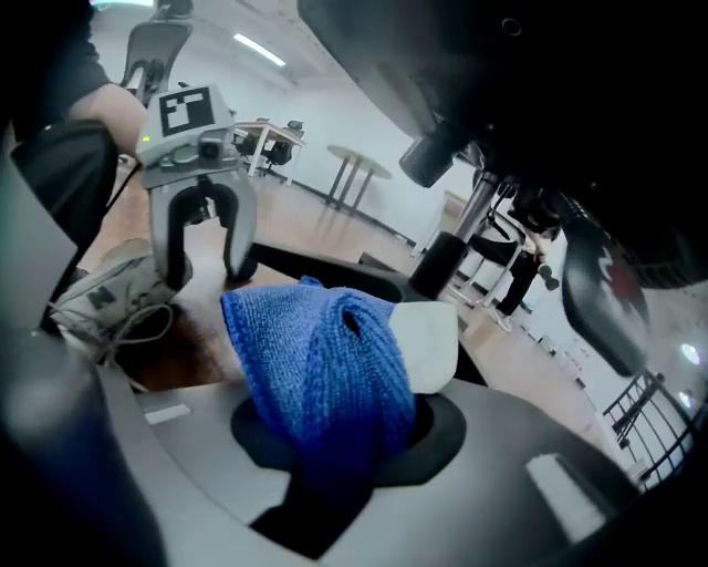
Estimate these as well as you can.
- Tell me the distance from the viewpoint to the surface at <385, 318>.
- ~7cm.
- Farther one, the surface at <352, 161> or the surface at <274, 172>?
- The surface at <274, 172>.
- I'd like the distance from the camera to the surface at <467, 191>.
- ~201cm.
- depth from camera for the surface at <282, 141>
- ~227cm.
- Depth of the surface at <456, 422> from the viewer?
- ~4cm.
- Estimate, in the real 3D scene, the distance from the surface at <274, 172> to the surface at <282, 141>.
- ~62cm.
